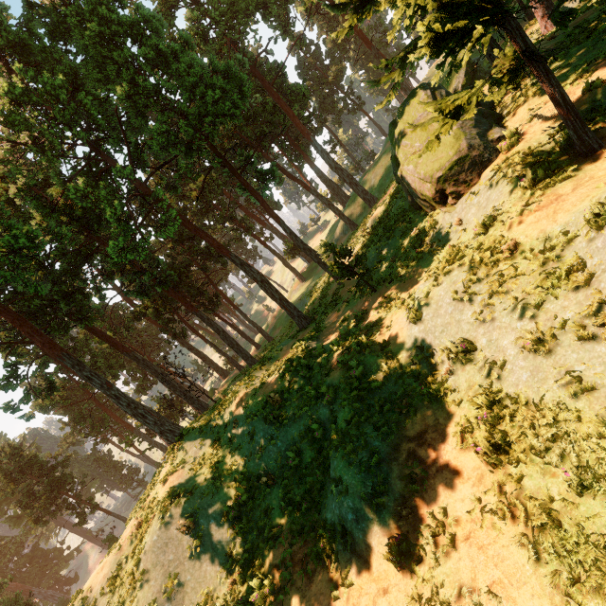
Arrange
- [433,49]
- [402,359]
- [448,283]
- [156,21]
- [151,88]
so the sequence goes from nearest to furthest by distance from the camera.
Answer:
[433,49]
[448,283]
[402,359]
[151,88]
[156,21]

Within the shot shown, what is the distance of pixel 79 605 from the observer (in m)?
13.2

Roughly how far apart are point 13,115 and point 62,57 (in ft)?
31.2

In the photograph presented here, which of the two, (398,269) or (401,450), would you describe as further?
(398,269)

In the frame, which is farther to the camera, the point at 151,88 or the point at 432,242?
the point at 151,88

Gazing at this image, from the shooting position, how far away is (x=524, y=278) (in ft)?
21.6

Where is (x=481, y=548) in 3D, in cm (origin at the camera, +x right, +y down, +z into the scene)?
(309, 426, 525)

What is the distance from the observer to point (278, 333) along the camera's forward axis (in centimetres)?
3950

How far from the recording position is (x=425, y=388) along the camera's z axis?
27.1ft

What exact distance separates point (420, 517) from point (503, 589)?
1883mm

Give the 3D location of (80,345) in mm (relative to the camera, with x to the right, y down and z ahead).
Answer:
(-33961, 6445, 46344)

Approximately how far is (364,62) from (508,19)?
3084 inches

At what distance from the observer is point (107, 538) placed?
40750mm

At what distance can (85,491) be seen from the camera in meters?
67.3

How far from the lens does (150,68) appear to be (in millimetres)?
15961

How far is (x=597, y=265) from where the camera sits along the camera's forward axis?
5258mm

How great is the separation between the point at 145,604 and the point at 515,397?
14.6 metres

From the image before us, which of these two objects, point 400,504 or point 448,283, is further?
point 448,283

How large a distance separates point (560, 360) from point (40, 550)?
295 ft

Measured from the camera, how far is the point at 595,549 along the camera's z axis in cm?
396

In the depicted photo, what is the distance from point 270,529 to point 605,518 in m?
9.87

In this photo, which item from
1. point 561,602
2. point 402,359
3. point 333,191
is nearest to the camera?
point 561,602

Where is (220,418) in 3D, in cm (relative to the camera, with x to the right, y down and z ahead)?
(-452, 632, 1652)
